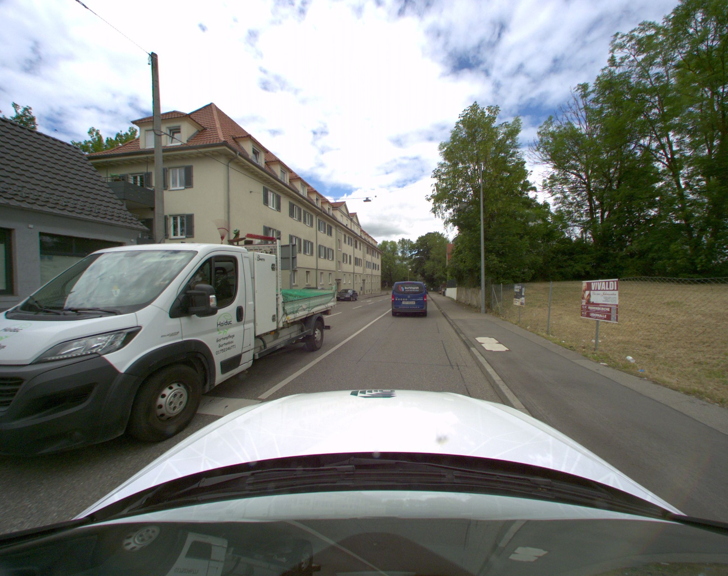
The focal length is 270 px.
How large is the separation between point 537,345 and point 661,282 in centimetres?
1614

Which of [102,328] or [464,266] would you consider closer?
[102,328]

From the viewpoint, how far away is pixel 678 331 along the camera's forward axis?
652 centimetres

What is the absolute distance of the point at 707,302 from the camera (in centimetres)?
853

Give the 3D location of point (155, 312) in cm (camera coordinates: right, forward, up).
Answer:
(-213, 272, -26)

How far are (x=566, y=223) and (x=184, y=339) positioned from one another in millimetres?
26162

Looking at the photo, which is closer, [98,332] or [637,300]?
[98,332]

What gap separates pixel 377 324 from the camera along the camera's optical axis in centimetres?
1123

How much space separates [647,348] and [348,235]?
38.6 meters

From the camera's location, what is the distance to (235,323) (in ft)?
12.5

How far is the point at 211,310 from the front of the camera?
3168 millimetres

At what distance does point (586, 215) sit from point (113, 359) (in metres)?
29.6

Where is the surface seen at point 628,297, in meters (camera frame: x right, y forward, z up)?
(10.94, 11.51, -0.44)

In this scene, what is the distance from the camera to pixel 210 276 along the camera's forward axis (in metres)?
3.76

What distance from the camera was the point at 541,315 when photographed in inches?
451

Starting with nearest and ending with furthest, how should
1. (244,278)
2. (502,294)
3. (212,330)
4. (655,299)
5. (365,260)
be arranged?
(212,330), (244,278), (655,299), (502,294), (365,260)

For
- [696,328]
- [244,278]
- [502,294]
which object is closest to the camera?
[244,278]

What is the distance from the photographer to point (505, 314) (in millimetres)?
12773

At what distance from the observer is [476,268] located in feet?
64.2

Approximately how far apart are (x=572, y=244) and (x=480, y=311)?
1203 centimetres

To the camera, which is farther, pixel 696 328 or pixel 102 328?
pixel 696 328

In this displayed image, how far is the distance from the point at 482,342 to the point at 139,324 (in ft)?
21.9

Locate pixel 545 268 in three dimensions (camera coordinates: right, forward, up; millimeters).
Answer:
(13751, 21221, 1399)
